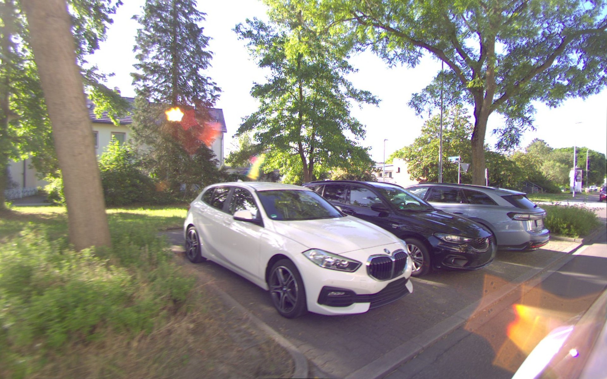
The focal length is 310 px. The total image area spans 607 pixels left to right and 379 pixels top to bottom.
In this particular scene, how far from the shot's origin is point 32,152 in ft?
33.5

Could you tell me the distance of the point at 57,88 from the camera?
11.4ft

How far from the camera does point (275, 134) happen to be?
1764 centimetres

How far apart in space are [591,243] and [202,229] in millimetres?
10377

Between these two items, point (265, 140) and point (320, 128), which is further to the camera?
point (265, 140)

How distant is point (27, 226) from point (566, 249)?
10696mm

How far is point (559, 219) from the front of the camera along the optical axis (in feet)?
31.8

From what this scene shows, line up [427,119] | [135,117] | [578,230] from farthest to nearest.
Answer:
[427,119] > [135,117] > [578,230]

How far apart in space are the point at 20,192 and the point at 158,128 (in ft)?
38.0

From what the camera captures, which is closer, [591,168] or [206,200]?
[206,200]

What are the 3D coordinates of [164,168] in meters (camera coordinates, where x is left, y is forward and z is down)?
(8.13, 18.94, -1.02)

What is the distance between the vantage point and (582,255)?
7.22 m

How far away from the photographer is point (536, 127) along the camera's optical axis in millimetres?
10671

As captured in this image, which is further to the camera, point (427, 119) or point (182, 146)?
point (427, 119)

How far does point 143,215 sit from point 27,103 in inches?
199

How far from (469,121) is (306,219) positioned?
131 feet

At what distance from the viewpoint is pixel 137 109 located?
1862cm

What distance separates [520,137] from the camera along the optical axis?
11956mm

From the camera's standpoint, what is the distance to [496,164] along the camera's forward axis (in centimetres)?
3471

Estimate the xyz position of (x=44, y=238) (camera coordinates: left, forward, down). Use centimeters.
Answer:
(349, 429, 70)

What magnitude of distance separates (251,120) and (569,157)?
62914 millimetres

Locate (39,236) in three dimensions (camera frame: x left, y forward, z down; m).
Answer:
(3.48, 4.20, 0.65)

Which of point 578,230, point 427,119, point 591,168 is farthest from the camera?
point 591,168
